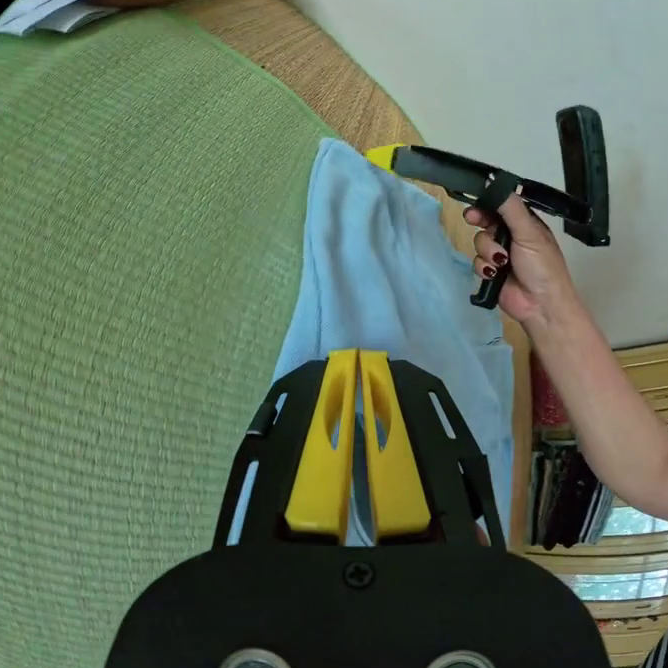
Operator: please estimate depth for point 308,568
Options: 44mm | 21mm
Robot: 44mm
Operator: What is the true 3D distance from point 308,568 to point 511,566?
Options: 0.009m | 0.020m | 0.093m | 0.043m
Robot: 0.043m
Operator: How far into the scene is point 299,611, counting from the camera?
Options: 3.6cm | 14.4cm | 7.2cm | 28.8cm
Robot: 3.6cm
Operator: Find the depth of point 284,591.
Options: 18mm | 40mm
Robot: 40mm
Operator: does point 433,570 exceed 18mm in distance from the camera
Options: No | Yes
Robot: Yes
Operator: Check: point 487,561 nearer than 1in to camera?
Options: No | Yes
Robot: No
